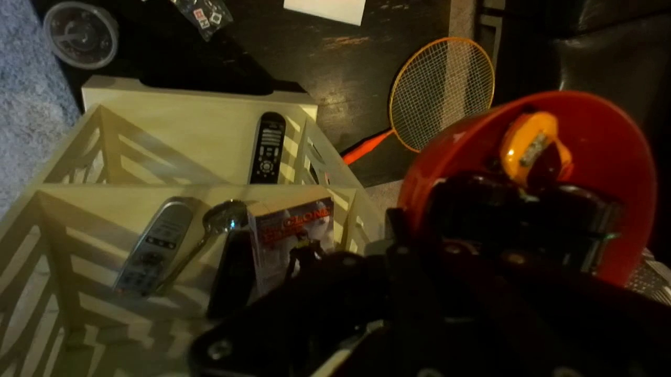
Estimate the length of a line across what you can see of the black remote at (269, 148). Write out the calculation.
Real size ~ 5.4 cm
Edges: (255, 146), (282, 150)
Size in the image = sqrt((282 - 255)**2 + (150 - 146)**2) = 27 px
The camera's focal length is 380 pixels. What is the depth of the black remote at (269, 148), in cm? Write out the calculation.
Distance from the camera = focal length * real size / size in the image = 380 * 5.4 / 27 = 76.0 cm
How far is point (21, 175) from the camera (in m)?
1.195
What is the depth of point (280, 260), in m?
0.506
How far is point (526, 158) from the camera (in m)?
0.169
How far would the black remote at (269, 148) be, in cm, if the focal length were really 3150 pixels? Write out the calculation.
Distance from the camera = focal length * real size / size in the image = 3150 * 5.4 / 27 = 630.0 cm
